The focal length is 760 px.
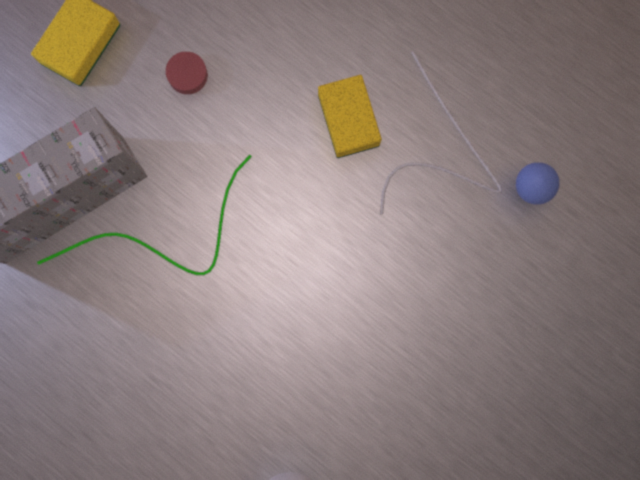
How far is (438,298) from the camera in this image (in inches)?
40.38

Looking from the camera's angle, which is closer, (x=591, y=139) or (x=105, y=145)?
(x=105, y=145)

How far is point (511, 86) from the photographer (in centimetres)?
106.6

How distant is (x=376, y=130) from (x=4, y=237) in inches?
19.38

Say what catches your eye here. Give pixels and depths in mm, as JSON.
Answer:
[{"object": "sponge", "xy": [76, 39], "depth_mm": 1032}]

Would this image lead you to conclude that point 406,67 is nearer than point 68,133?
No

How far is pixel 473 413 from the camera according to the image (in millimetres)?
1006

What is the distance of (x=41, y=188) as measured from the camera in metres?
0.90

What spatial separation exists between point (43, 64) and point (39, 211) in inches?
9.67

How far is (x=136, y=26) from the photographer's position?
1.07 meters

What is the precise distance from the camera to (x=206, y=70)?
1.05 m

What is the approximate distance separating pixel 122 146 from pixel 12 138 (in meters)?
0.21

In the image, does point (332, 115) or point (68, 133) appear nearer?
point (68, 133)

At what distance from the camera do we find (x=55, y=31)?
1033 mm

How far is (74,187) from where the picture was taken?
920 mm

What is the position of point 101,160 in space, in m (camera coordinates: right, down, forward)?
(-0.260, -0.094, 0.904)

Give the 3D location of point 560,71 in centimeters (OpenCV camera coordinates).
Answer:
(33.8, -23.7, 106.9)

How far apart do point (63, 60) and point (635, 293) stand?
32.86 inches
